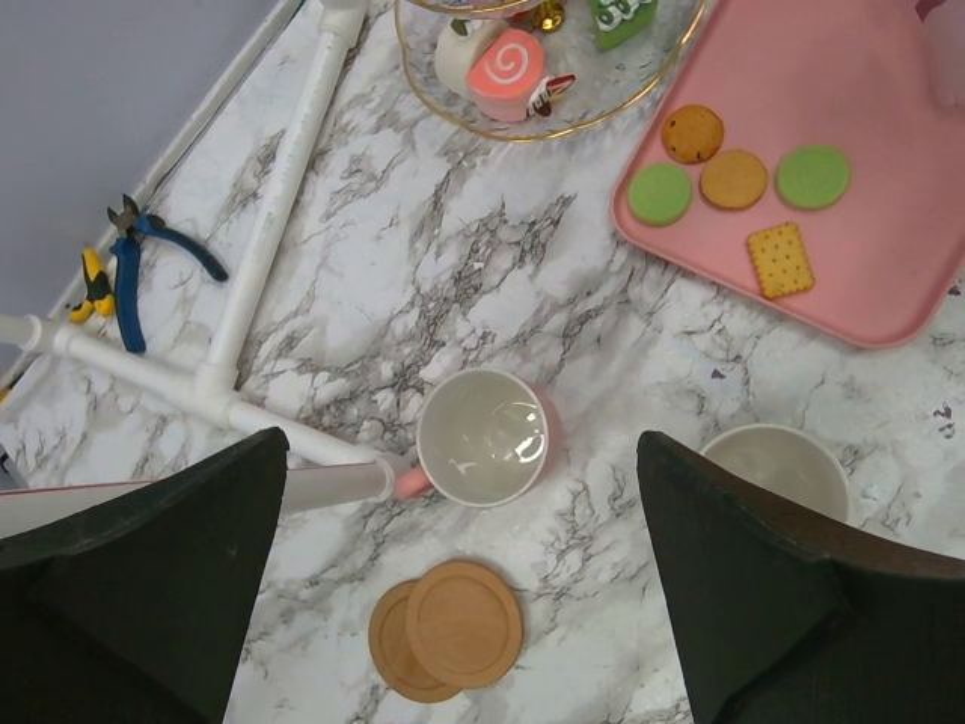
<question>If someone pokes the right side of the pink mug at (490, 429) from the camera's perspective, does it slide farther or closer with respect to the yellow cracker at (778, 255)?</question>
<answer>farther</answer>
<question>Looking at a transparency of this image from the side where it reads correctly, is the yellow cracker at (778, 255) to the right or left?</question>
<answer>right</answer>
